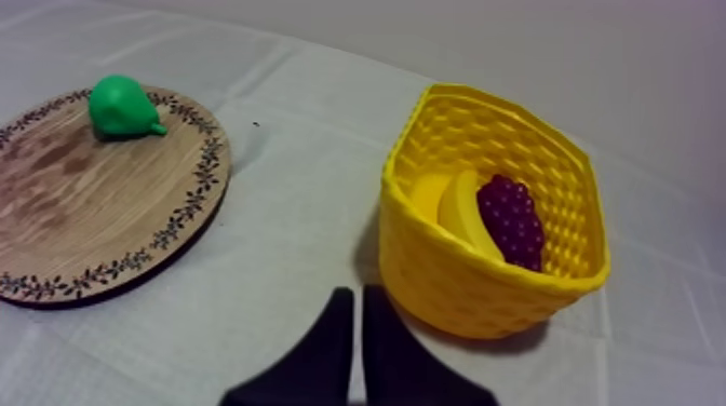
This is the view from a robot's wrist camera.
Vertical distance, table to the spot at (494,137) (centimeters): 6.4
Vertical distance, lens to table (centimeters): 27.1
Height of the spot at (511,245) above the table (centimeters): 3.3
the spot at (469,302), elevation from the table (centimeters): 6.1
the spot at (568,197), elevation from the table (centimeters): 6.1
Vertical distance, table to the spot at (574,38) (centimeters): 14.5
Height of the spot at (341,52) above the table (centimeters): 0.0
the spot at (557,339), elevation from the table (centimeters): 0.0
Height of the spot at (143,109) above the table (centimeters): 3.0
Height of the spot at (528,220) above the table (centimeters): 4.5
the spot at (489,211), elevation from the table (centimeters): 3.5
